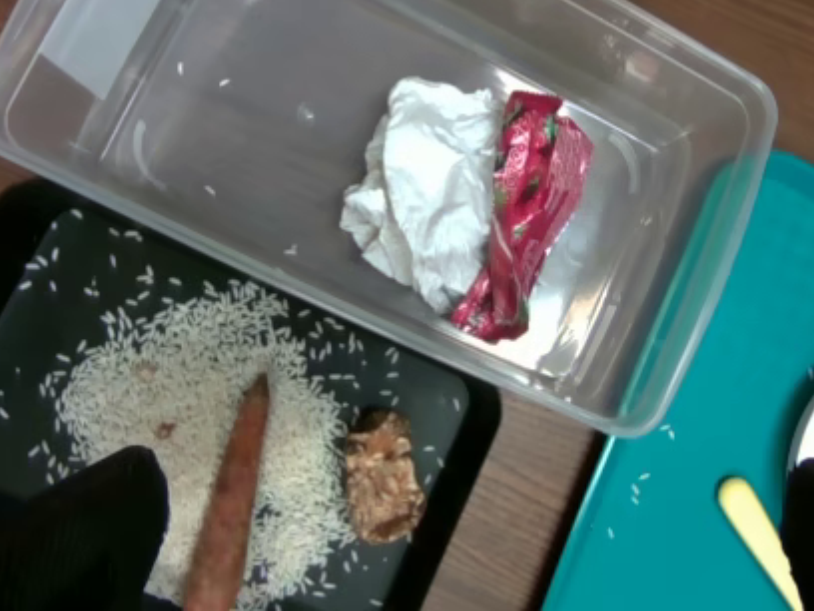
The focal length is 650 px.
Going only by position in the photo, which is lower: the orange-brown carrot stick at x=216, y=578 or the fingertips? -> The orange-brown carrot stick at x=216, y=578 is lower in the photo.
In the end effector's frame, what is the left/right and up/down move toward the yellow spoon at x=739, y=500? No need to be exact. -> You'd move 16 centimeters to the right and 23 centimeters down.
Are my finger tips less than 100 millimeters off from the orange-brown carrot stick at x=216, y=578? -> No.
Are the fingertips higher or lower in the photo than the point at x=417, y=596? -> The fingertips are higher in the photo.
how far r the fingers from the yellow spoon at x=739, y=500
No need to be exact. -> My estimate: 36 centimeters.
